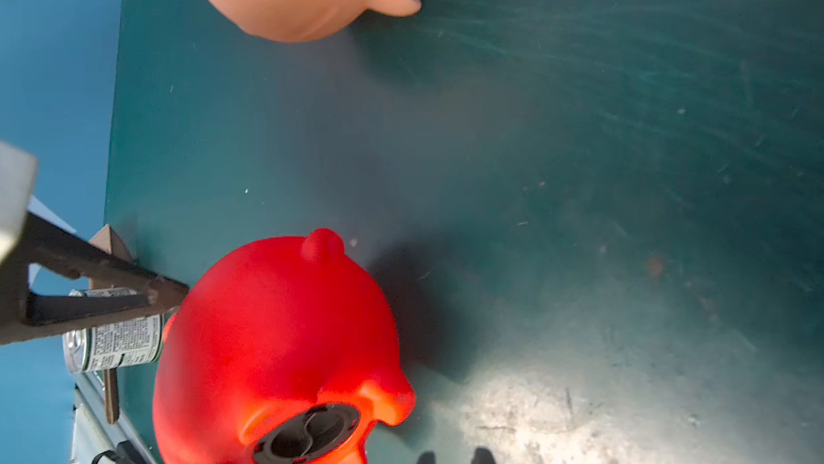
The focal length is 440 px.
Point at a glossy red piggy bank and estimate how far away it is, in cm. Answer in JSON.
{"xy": [279, 385], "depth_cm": 16.4}
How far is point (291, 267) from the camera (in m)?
0.183
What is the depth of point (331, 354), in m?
0.174
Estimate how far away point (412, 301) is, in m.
0.233
